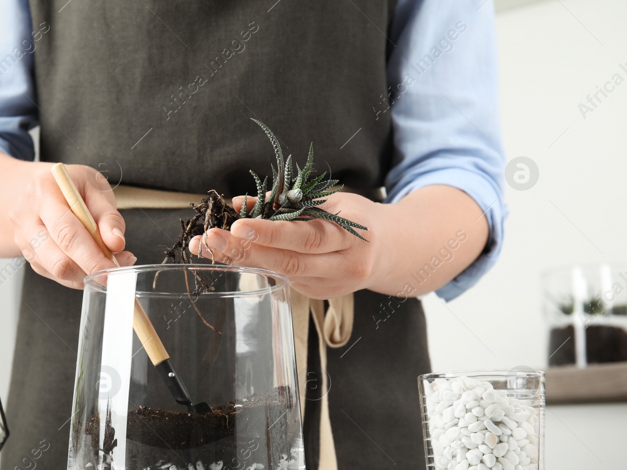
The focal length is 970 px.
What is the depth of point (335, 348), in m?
1.115
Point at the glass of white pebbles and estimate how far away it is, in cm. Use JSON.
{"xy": [485, 444], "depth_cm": 76.2}
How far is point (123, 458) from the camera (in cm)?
69.8
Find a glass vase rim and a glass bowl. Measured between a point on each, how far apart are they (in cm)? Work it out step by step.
Glass vase rim: at (193, 267), depth ~ 71.5 cm
Glass bowl: at (161, 430), depth ~ 69.3 cm
Gap in the image plane ~ 12.0 cm
Depth gap = 71.5 - 69.3 = 2.2 cm
Distance = sqrt(gap in the image plane**2 + depth gap**2) = sqrt(12.0**2 + 2.2**2) = 12.2 cm
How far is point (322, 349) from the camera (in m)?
1.078
